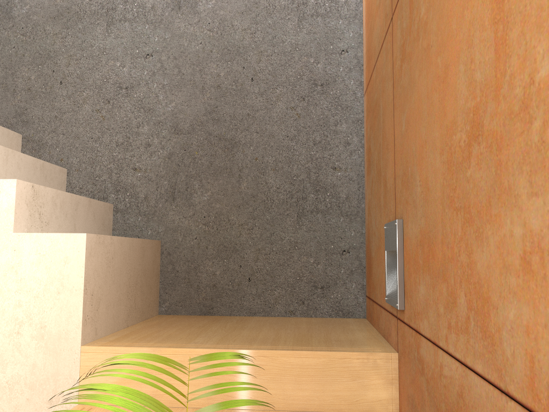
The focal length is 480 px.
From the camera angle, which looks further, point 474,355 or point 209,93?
point 209,93

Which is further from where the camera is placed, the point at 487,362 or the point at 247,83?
the point at 247,83

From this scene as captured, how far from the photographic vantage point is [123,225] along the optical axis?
2.37m

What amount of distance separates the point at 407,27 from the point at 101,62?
1727mm

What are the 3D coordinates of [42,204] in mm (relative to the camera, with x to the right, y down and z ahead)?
(-853, -7, 1746)

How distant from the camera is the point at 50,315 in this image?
1537mm

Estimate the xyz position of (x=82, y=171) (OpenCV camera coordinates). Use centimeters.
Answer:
(-98, -18, 242)

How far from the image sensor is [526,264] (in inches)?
23.8

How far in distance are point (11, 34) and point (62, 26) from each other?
283 mm

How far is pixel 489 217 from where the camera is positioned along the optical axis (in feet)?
2.38

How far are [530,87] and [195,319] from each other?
183 cm

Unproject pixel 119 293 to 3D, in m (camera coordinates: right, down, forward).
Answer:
(-0.60, 0.34, 1.83)

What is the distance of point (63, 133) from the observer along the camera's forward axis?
2.44 m

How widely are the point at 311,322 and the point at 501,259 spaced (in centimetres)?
150

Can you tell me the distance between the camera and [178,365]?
564mm

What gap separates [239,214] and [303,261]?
0.39m

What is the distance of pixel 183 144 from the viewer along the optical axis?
239cm

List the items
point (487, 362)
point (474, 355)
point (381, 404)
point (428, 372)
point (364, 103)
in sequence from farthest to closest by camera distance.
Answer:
point (364, 103) > point (381, 404) > point (428, 372) > point (474, 355) > point (487, 362)

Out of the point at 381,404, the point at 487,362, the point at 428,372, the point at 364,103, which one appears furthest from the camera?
the point at 364,103

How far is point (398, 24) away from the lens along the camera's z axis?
4.78 feet

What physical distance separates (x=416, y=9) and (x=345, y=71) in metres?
1.17

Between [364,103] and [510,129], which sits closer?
[510,129]

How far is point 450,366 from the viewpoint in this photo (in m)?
0.93
